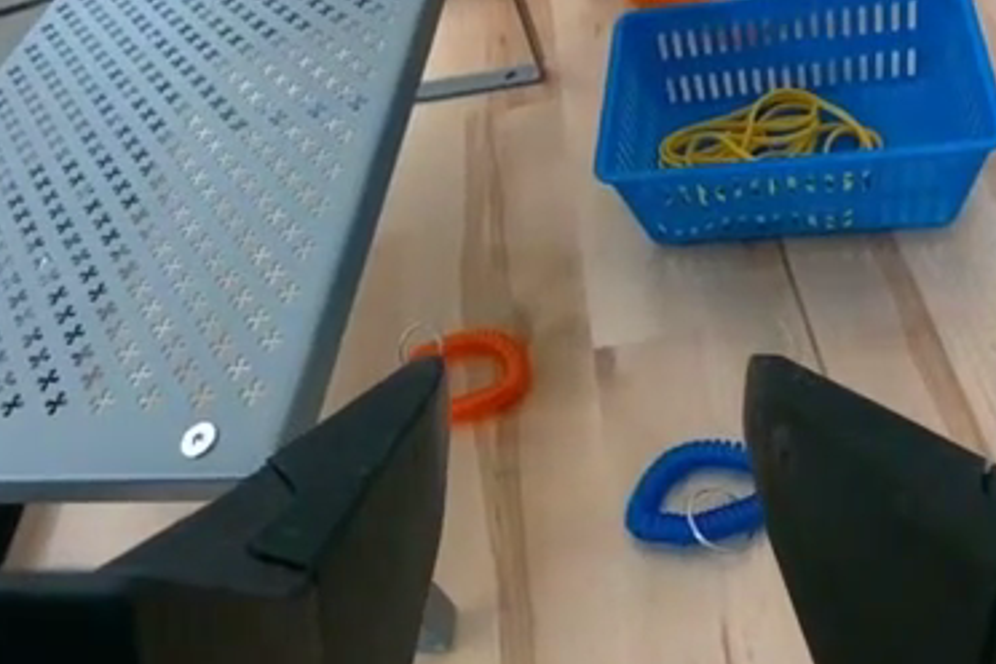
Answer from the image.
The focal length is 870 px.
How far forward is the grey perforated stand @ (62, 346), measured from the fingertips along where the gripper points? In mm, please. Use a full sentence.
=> Moving straight along its axis, the tool tip reaches the level of the grey perforated stand @ (62, 346) after 130 mm.
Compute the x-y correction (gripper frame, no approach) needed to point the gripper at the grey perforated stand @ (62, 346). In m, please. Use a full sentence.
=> To center the grey perforated stand @ (62, 346) on the tool axis, the gripper moves 0.146 m left and 0.062 m down.
